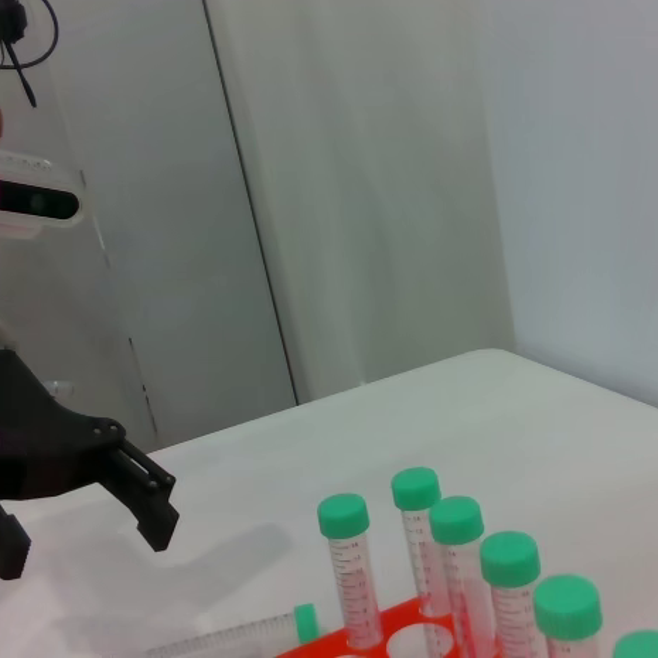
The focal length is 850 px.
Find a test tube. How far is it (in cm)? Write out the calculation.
Position in the image: (565, 600)
Edge pixels: (535, 616), (600, 616)
Size in pixels = 600 - 535 = 65 px
Real size ≈ 1.9 cm
Depth = focal length · real size / size in pixels = 850 · 1.9 / 65 = 24.8 cm
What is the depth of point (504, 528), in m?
0.55
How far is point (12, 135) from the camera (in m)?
1.65
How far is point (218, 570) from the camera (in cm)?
55.3
